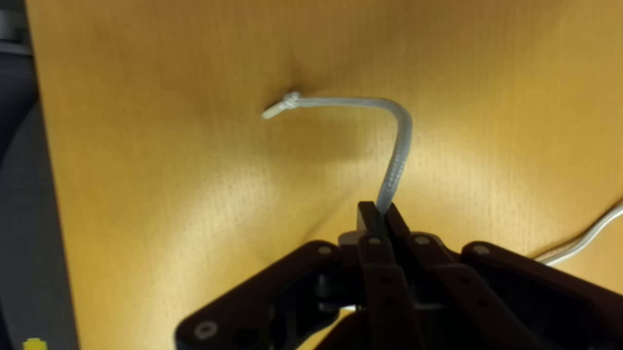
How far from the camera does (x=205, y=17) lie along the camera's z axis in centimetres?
24.2

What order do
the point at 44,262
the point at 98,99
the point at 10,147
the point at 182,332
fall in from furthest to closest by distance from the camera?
the point at 44,262 > the point at 10,147 > the point at 98,99 > the point at 182,332

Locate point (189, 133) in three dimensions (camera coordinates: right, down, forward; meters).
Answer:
(-0.089, -0.031, 0.258)

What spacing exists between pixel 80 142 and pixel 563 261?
1.293ft

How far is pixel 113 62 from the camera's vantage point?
0.245 meters

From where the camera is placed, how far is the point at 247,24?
243 mm

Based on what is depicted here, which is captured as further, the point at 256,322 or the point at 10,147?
the point at 10,147

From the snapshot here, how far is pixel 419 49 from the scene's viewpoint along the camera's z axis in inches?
9.99

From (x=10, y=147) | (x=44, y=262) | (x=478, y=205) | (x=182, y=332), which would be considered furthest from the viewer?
(x=44, y=262)

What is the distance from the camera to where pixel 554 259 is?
0.301 m

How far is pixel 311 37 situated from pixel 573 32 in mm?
189

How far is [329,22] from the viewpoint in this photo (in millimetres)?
246

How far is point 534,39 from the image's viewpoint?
257mm

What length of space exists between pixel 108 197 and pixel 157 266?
64mm

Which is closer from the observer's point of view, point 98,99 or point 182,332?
point 182,332

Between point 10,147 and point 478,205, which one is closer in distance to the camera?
point 478,205

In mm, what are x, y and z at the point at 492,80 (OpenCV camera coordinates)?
(132, -71, 263)

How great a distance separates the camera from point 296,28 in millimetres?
245

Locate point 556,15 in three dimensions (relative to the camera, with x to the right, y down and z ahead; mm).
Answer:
(173, -115, 254)

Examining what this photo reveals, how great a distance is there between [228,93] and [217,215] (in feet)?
0.303

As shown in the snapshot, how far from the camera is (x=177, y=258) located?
0.279 m

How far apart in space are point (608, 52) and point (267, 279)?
0.999 feet

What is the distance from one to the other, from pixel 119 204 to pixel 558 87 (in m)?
0.339
